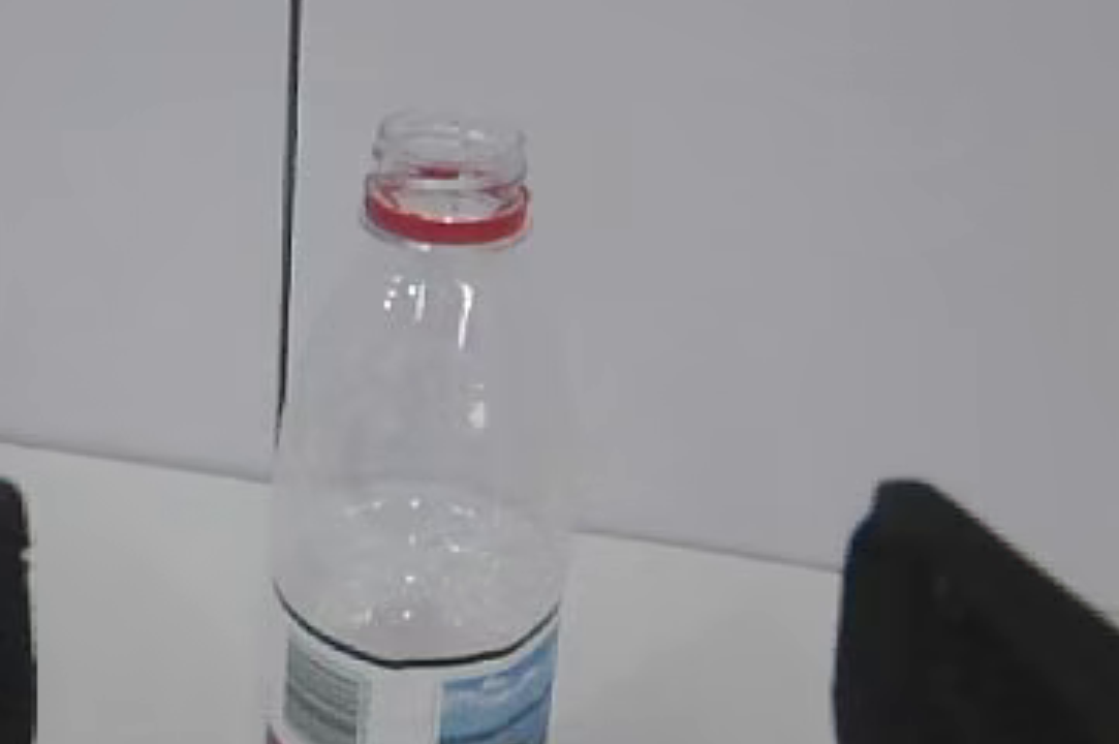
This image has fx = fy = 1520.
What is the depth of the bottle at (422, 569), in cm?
30.7
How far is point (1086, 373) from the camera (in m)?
0.510
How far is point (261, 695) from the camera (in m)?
0.459
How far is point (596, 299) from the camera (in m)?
0.529
